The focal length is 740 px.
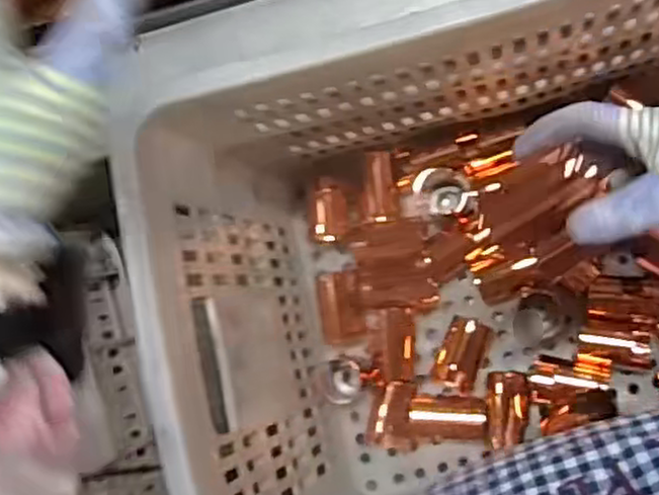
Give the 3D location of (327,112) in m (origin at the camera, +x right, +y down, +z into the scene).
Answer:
(0.003, -0.099, 0.546)

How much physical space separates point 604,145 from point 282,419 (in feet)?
1.13

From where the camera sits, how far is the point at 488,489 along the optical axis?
0.30m

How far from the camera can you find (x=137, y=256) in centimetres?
47.8

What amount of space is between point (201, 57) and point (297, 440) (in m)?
0.32

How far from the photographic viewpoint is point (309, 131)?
58.6 centimetres

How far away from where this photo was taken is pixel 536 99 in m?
0.60

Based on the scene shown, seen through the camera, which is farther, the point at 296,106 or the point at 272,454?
the point at 272,454

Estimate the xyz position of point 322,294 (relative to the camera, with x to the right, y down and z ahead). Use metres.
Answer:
(-0.001, 0.042, 0.690)

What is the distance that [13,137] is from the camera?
33.5cm

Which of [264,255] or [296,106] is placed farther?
[264,255]

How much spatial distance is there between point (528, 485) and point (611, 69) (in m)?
0.41

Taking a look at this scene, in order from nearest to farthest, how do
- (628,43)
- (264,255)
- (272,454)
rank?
(628,43) < (272,454) < (264,255)

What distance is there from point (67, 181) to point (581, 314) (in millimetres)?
447

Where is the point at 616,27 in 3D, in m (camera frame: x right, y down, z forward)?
(0.203, -0.155, 0.484)

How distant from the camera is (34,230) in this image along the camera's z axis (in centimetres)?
35.1

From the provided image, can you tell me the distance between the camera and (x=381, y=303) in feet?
2.25

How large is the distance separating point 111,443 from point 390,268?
0.926 ft

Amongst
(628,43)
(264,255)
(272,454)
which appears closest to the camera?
(628,43)

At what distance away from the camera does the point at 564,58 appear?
1.712 feet

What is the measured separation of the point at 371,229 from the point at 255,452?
0.23 m

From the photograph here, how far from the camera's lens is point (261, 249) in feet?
2.14
